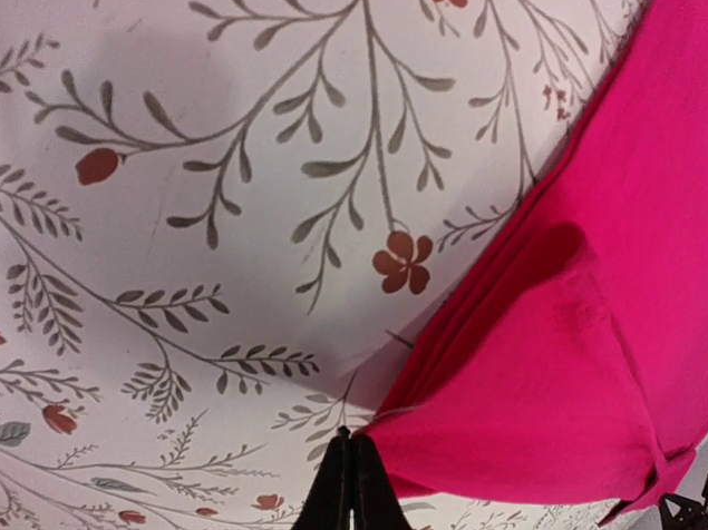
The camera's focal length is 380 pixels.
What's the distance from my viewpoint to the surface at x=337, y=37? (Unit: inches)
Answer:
2.9 inches
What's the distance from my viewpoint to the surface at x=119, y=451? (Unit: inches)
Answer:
3.8 inches
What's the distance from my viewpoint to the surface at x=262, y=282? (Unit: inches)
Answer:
3.6 inches
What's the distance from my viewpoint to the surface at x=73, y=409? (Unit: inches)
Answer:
3.4 inches
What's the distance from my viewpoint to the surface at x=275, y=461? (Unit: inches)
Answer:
4.5 inches
